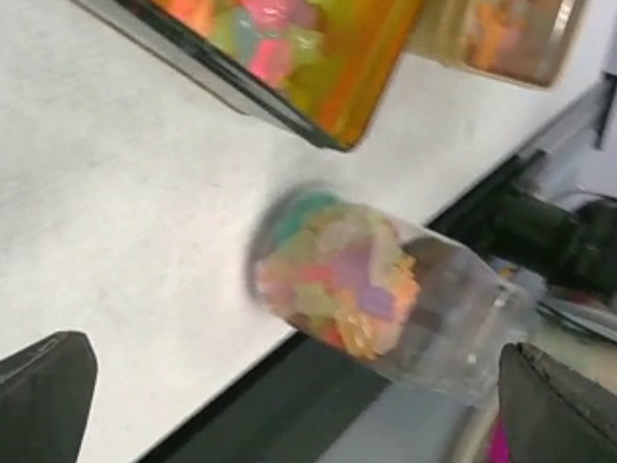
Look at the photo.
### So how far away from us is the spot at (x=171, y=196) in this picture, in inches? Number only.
12.5

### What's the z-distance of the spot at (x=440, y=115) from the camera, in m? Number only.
0.509

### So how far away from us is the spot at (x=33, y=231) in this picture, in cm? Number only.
26.3

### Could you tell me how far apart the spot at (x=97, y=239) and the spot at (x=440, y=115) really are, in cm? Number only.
28.7

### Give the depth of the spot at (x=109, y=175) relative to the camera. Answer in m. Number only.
0.283

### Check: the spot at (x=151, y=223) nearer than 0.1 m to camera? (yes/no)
no

